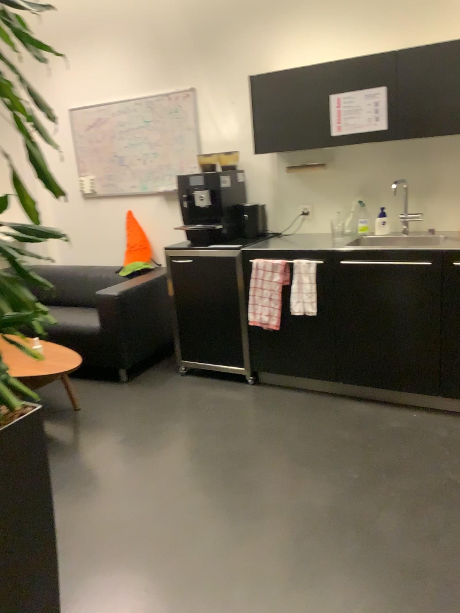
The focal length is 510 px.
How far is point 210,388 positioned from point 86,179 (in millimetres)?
2092

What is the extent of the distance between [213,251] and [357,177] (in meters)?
1.02

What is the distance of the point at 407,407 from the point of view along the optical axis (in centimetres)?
282

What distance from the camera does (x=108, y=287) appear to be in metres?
3.37

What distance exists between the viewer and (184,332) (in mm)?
3512

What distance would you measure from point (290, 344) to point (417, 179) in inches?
49.3

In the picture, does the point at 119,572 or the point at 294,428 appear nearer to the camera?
the point at 119,572

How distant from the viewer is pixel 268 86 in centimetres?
303

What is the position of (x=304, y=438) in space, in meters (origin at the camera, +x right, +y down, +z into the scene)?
(0.38, 0.71, 2.60)

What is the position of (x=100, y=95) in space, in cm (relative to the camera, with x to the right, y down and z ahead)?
(-99, -158, 396)

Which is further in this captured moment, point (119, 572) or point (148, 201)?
point (148, 201)

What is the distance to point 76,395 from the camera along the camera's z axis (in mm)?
3355

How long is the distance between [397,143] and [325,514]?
2.15m

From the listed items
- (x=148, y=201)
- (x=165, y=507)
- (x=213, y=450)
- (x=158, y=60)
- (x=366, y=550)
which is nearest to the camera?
(x=366, y=550)

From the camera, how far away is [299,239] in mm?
3375

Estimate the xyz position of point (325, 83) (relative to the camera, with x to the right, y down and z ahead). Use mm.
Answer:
(540, -1204, 2850)

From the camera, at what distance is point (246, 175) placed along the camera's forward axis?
3.56 meters

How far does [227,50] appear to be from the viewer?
3.44m

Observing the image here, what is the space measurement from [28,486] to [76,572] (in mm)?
579

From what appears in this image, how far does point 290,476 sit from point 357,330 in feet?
3.09

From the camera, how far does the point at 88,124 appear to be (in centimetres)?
409

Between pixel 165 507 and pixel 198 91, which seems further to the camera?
pixel 198 91

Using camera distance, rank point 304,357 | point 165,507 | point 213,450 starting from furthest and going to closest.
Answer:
point 304,357, point 213,450, point 165,507
